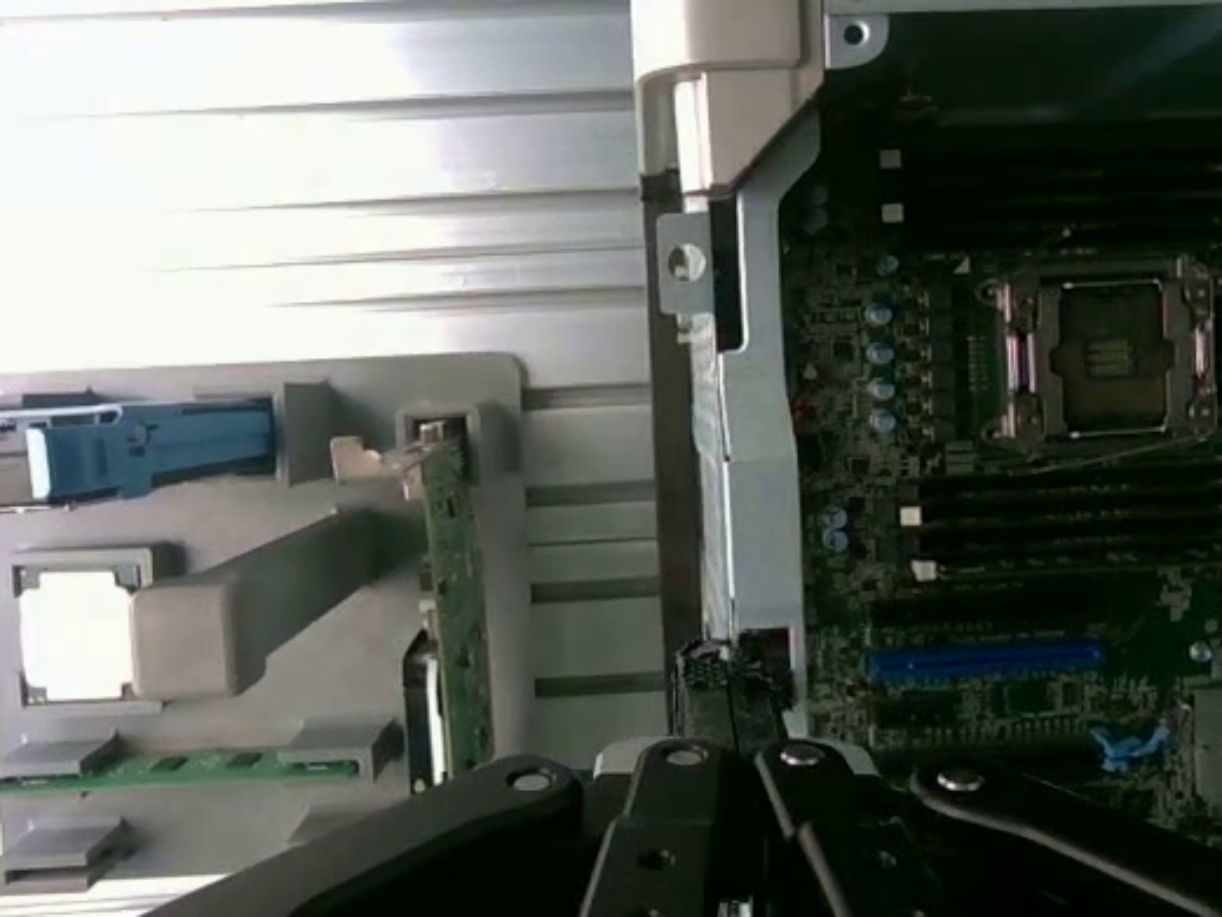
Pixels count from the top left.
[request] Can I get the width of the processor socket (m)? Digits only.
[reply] 0.085
